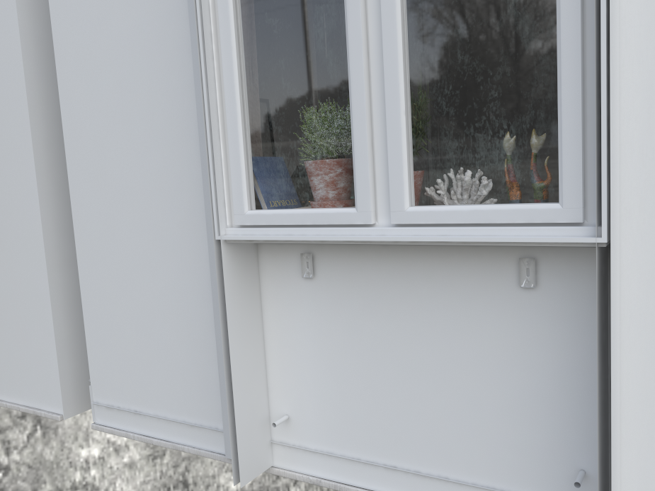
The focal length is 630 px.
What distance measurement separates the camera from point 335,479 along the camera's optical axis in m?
1.99

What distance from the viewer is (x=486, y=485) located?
1.72m

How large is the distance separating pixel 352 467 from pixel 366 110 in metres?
1.09

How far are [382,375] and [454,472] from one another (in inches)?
13.3

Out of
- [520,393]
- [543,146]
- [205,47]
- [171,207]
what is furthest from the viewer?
[171,207]

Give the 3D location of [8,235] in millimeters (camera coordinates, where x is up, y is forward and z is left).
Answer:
(45, 2746, 1395)

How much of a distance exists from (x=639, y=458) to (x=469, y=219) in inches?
27.2

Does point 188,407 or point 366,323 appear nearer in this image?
point 366,323

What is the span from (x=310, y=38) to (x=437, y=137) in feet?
1.50

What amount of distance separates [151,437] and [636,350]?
176 centimetres

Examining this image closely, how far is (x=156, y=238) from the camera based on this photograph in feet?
7.44

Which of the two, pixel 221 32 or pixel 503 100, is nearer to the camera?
pixel 503 100

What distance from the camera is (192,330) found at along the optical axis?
224 centimetres

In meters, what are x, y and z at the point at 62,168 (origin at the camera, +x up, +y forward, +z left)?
(0.33, 2.69, 1.13)

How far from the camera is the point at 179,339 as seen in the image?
227 centimetres

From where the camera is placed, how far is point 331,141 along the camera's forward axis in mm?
1706

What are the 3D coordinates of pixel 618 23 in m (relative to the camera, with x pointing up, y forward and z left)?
(0.49, 1.38, -0.64)

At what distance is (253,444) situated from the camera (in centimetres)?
203

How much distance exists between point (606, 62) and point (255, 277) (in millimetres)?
1193

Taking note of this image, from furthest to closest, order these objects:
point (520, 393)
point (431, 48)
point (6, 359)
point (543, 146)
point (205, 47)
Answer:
point (6, 359) > point (205, 47) > point (520, 393) > point (431, 48) > point (543, 146)

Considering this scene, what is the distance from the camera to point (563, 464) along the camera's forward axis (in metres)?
1.61

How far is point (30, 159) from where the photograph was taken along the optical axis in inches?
102
